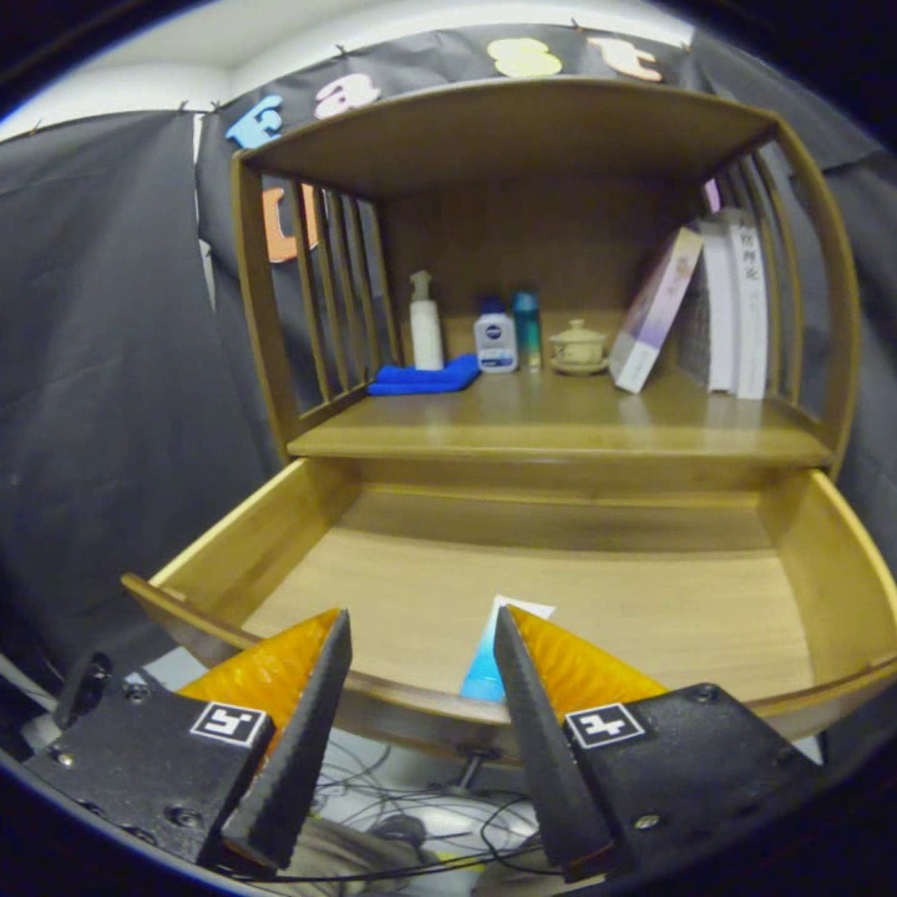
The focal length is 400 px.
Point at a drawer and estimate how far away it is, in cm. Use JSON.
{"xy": [711, 571], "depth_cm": 28.1}
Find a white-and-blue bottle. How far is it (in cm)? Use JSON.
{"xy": [496, 328], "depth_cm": 56.4}
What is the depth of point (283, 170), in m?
0.335
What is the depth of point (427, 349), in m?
0.604
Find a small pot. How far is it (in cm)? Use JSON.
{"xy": [578, 344], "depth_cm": 50.2}
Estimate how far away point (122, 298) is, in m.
0.780
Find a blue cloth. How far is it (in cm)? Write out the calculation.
Location: (401, 381)
Edges: (369, 386), (479, 370)
Size in pixels = √((479 - 369)² + (386 - 370)²) = 111 px
Actual size ≈ 15.9 cm
Distance from the camera = focal length × actual size / size in pixels = 400 × 15.9 / 111 = 57.3 cm
